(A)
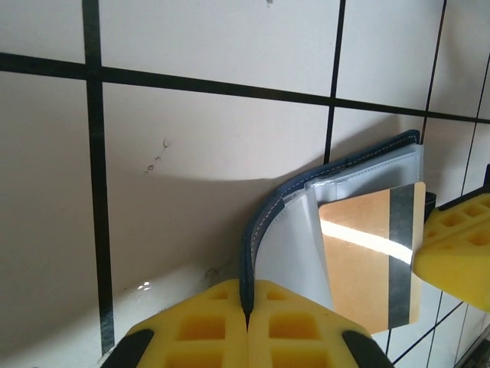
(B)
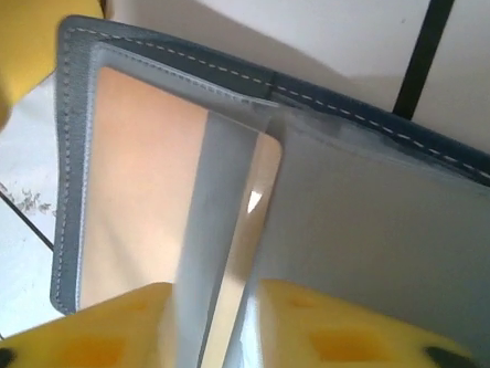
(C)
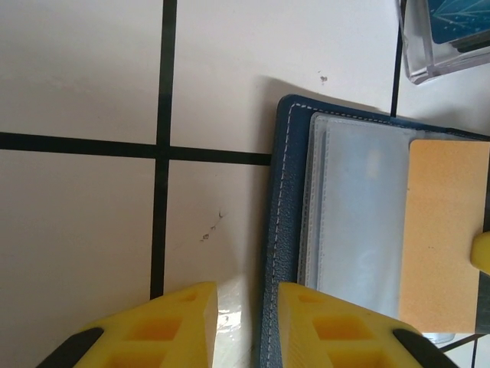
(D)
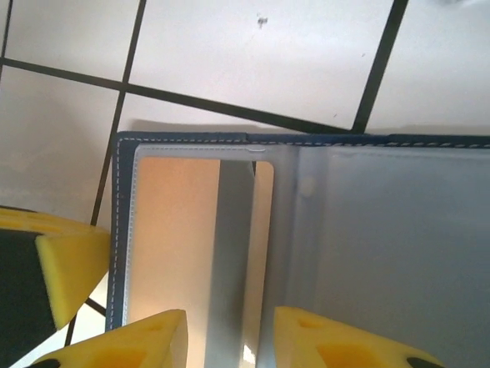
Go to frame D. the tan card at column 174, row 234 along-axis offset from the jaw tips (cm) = 3.7
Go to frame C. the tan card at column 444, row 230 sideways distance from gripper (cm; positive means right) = 8.7
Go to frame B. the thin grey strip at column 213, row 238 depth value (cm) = 10.7
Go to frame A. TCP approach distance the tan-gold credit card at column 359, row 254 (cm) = 4.8
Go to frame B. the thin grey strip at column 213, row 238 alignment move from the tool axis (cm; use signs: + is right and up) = -0.1, 0.4
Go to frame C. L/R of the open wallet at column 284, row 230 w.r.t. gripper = right
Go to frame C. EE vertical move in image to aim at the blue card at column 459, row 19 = up
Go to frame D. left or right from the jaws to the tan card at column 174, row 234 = left
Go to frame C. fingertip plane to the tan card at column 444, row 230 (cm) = 4.1
